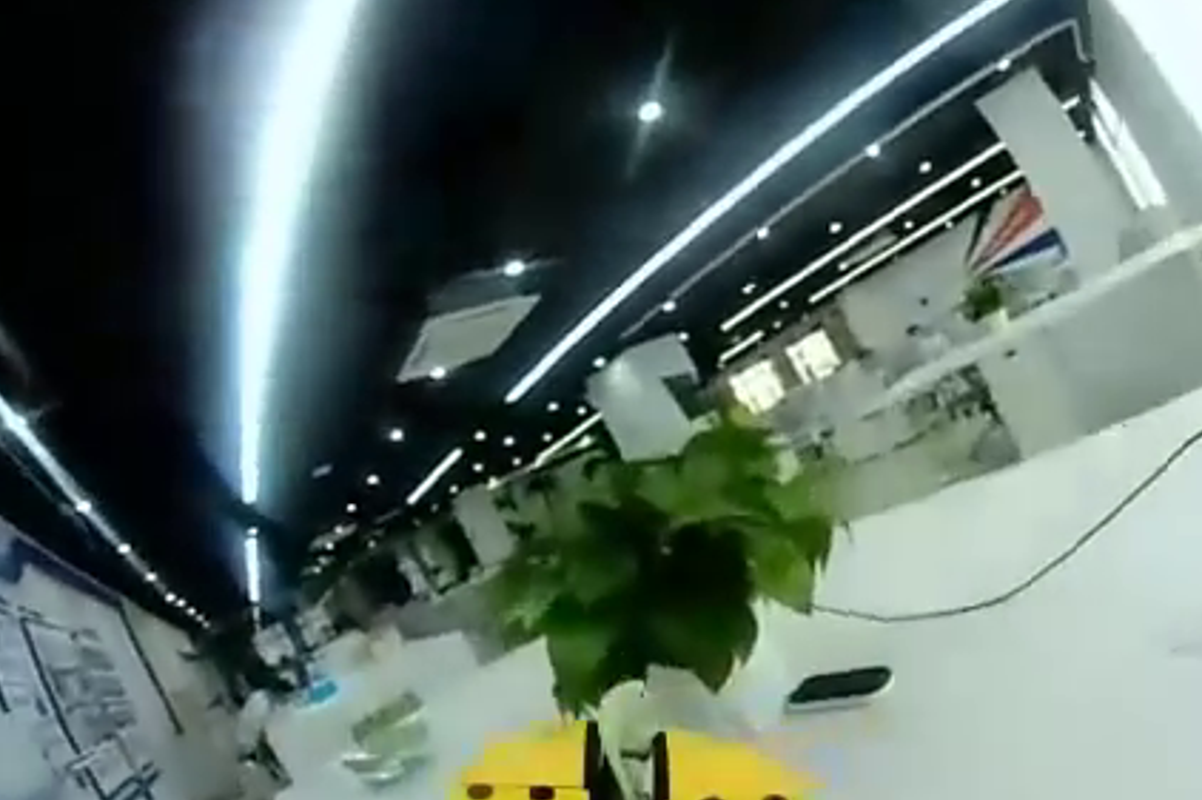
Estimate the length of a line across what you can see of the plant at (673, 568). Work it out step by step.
Physical size ~ 29.9 cm
Edges: (506, 622), (832, 518)
Apparent size = sqrt((832 - 506)**2 + (622 - 518)**2) = 342 px
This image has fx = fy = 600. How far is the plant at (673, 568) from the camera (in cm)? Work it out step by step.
Distance from the camera = focal length * physical size / apparent size = 600 * 29.9 / 342 = 52.5 cm
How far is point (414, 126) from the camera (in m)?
2.27
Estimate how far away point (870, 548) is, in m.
0.98
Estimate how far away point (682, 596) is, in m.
0.49
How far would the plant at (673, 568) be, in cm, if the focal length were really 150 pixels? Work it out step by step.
Distance from the camera = focal length * physical size / apparent size = 150 * 29.9 / 342 = 13.1 cm
